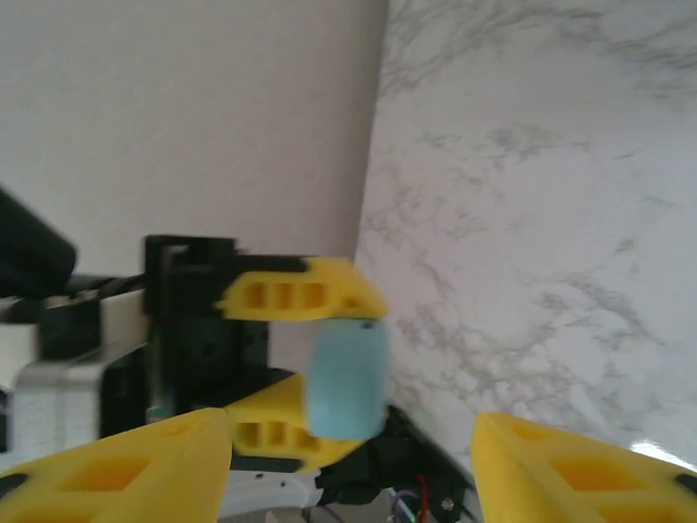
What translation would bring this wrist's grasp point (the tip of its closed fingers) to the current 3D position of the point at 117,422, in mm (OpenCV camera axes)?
(-73, 14, 36)

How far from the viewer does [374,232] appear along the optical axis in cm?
70.2

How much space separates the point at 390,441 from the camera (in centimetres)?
54.5

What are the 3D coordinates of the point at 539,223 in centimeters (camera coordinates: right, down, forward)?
(18.2, -3.6, 40.7)

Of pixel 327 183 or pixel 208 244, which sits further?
pixel 327 183

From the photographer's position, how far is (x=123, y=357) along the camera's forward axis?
135 millimetres

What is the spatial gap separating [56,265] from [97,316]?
0.047 meters

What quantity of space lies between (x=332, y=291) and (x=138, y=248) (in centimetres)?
58.5

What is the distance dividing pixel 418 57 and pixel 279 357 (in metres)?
0.565

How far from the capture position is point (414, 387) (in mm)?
577

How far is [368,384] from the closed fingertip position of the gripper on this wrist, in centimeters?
5.5

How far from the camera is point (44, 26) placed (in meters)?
0.557

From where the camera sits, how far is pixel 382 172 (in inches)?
27.01

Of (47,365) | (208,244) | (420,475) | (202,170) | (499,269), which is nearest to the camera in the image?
(47,365)

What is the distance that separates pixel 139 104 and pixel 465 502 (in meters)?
0.686

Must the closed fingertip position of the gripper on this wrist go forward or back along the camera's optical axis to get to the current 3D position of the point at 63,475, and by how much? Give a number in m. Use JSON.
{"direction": "back", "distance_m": 0.031}

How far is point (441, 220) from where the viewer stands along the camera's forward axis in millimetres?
545

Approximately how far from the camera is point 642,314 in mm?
319

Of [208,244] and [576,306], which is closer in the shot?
[208,244]

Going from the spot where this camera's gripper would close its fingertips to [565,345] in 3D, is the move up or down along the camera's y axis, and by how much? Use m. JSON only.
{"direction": "down", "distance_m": 0.039}

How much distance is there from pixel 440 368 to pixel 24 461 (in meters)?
0.467

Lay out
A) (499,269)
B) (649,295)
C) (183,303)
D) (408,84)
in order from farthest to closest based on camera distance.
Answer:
1. (408,84)
2. (499,269)
3. (649,295)
4. (183,303)

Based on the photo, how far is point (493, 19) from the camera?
18.76 inches

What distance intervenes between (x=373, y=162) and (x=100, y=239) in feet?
1.445

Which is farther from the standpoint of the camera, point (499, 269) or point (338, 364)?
point (499, 269)

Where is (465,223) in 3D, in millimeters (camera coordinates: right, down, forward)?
(136, -44, 503)

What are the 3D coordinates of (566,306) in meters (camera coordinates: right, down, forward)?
(0.192, 0.040, 0.376)
